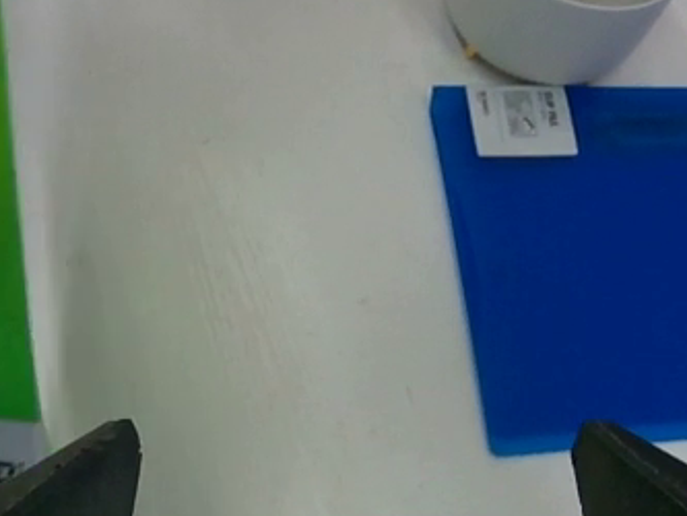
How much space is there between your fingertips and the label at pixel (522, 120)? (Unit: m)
The gap is 0.434 m.
